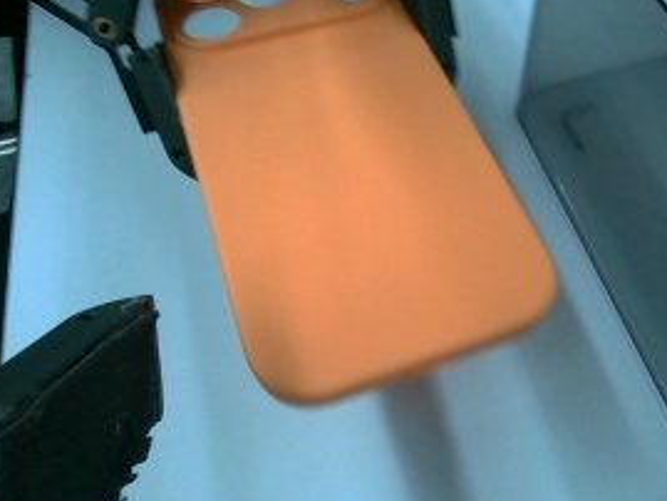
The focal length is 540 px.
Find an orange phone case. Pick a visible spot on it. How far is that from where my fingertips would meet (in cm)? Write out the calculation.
Where the fingertips would meet: at (411, 304), depth ~ 11.2 cm
Orange phone case: at (390, 274), depth ~ 12.4 cm
Ahead = object depth - fingertip depth = 12.4 - 11.2 = 1.2 cm
Right of the fingertips ~ -0.4 cm
Down from the fingertips ~ -0.6 cm
Straight-line distance = sqrt(ahead**2 + right**2 + down**2) = sqrt(1.2**2 + (-0.4)**2 + (-0.6)**2) = 1.4 cm
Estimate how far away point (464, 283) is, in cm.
12.4
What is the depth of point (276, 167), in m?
0.14
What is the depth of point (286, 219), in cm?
13.1
